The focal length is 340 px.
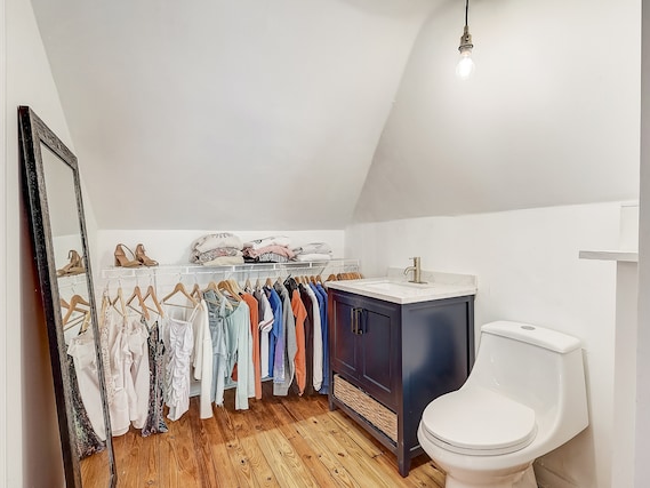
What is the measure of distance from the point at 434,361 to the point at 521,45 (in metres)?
1.60

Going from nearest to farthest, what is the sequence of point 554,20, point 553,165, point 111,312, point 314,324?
1. point 554,20
2. point 553,165
3. point 111,312
4. point 314,324

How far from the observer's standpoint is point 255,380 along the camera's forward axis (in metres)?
2.38

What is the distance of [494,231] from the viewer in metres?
1.96

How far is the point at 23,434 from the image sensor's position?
0.98 m

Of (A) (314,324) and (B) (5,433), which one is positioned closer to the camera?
(B) (5,433)

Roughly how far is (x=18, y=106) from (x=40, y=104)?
364 millimetres

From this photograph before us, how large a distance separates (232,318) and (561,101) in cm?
216

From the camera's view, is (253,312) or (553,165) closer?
(553,165)

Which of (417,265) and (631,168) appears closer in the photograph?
(631,168)

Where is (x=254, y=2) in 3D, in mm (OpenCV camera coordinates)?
(-322, -1094, 1531)

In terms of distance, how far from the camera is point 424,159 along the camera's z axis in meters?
2.17

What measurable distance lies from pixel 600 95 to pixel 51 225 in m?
2.10

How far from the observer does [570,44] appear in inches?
51.7

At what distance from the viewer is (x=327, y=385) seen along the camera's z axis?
8.46ft

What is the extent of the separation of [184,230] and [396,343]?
71.4 inches

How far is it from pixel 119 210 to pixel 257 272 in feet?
3.60

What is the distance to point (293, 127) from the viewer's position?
218cm

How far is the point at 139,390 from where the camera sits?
2.04 metres

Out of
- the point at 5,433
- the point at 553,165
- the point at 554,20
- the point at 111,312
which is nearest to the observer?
the point at 5,433

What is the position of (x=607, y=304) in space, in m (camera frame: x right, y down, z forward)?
(1.24, 0.27, 1.48)

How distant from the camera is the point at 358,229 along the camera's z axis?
3101 millimetres

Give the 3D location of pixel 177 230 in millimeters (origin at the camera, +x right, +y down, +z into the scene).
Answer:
(-1141, -105, 2607)
